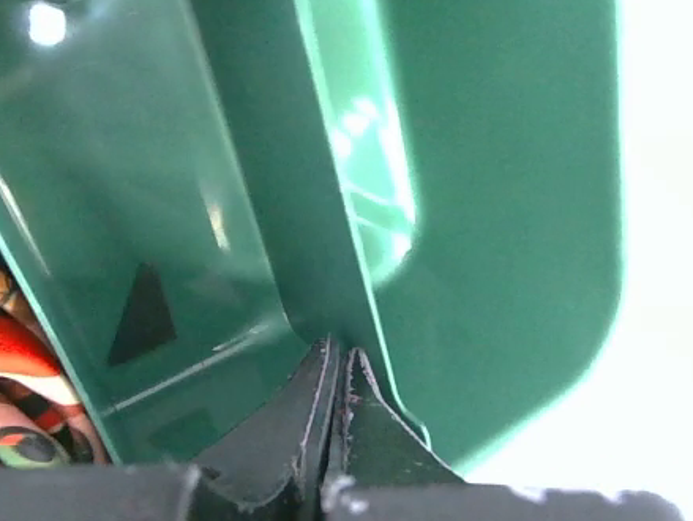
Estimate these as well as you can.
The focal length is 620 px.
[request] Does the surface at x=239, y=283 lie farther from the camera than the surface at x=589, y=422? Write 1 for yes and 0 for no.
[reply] 0
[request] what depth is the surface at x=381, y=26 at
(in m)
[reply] 0.185 metres
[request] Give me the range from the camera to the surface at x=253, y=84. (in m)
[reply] 0.138 metres
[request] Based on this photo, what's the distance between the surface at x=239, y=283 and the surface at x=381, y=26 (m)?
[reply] 0.086 metres
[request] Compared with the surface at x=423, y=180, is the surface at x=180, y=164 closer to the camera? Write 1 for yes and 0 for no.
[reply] 1
